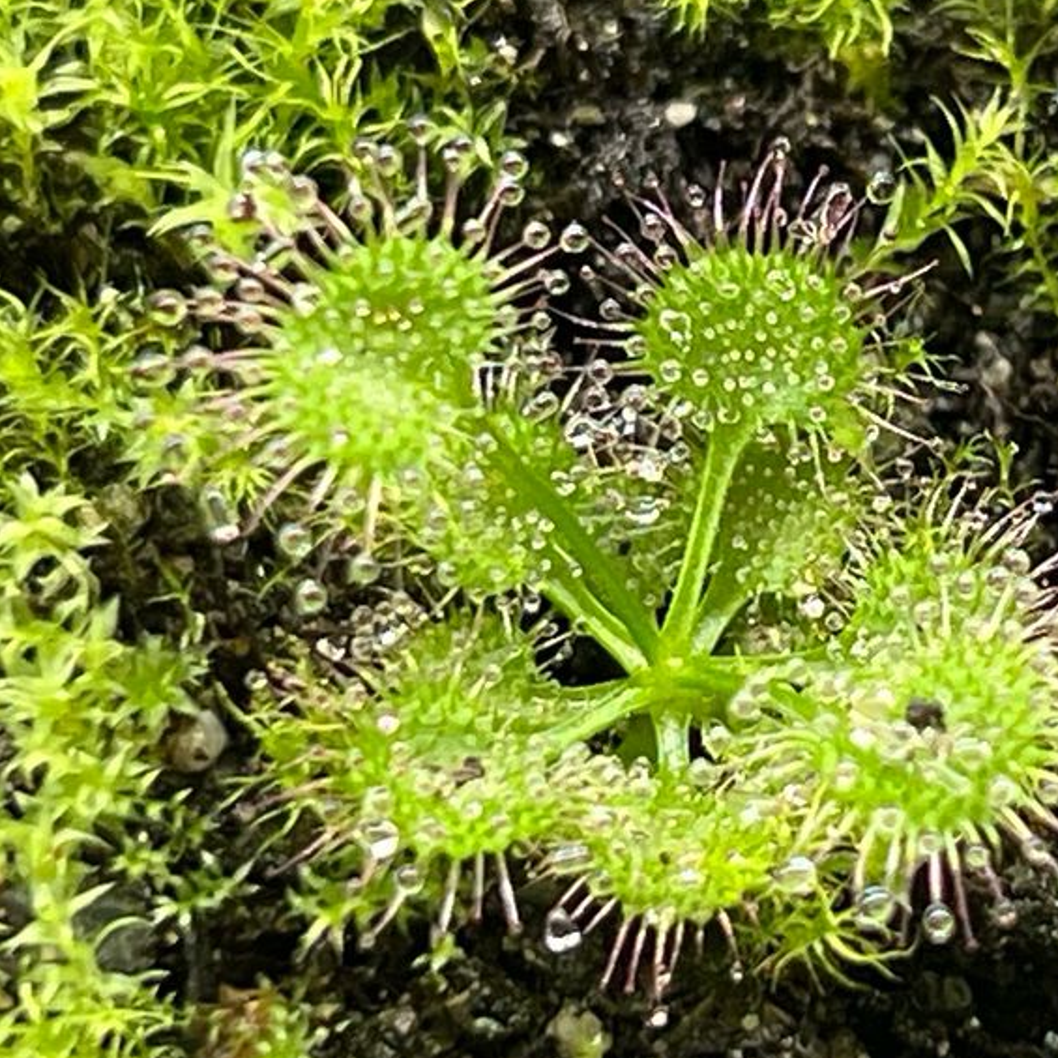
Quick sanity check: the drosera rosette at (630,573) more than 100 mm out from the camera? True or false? False.
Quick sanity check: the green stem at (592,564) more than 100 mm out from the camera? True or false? False.
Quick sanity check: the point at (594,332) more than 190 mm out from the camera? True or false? False.
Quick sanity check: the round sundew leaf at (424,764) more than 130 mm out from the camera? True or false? False.
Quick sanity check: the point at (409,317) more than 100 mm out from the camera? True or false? False.
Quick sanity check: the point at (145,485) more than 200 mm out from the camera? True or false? False.
